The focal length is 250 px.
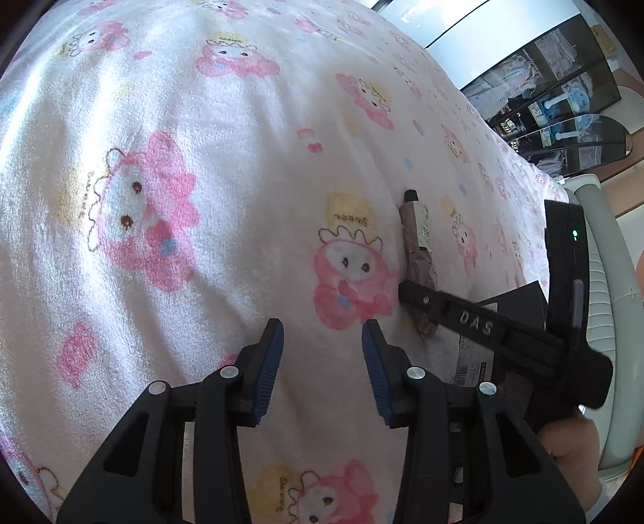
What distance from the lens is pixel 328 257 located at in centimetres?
15.9

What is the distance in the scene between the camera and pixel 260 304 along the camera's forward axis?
0.416ft

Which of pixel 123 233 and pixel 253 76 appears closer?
pixel 123 233

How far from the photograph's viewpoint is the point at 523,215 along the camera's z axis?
0.626 metres

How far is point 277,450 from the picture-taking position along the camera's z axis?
0.104 meters

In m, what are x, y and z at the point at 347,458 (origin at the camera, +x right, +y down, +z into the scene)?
(0.018, 0.124, 0.122)

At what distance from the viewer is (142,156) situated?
0.335 feet

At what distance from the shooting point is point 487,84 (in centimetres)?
107.8

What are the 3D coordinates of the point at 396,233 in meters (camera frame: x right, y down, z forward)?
(0.066, -0.026, 0.207)

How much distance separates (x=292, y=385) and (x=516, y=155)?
4.460ft

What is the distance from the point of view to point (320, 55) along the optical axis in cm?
22.7

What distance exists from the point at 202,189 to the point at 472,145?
627 millimetres

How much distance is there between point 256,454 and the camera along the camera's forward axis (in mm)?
97

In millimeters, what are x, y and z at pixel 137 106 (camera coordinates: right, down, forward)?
(-115, -99, 101)

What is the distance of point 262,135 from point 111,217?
4.31 inches

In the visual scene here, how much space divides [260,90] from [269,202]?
103mm

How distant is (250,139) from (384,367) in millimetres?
151

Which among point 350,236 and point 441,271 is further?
point 441,271

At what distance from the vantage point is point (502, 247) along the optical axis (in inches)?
14.73

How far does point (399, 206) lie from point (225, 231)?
0.524 feet

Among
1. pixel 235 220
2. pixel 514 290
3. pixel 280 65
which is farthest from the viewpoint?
pixel 514 290

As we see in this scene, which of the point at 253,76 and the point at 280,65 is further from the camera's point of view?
the point at 280,65

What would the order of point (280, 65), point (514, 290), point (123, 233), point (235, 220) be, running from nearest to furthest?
1. point (123, 233)
2. point (235, 220)
3. point (280, 65)
4. point (514, 290)
